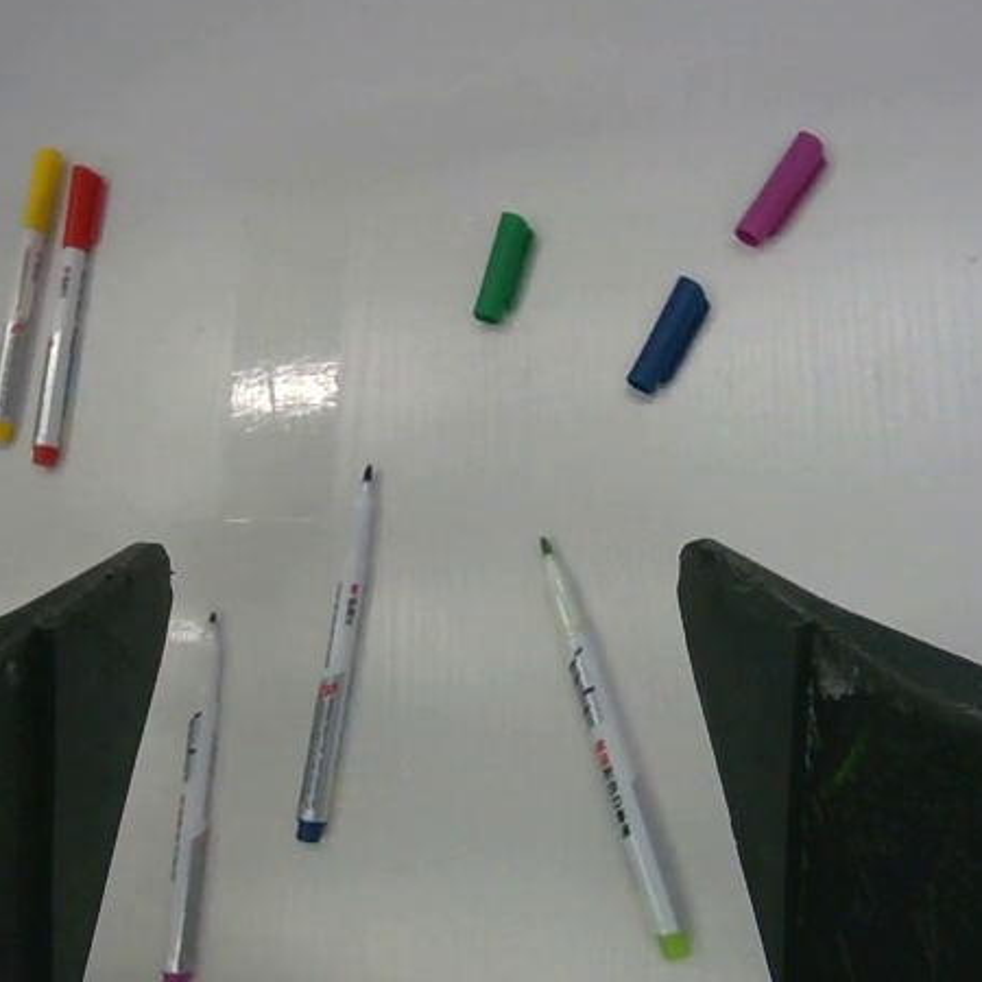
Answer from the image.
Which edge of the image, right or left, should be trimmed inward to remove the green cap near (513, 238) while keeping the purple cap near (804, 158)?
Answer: left
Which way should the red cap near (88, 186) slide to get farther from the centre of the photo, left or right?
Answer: left
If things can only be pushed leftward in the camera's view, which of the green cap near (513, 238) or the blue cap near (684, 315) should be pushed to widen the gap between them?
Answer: the green cap
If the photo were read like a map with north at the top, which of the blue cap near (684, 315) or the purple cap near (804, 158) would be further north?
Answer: the purple cap
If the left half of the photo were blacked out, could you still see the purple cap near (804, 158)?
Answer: yes
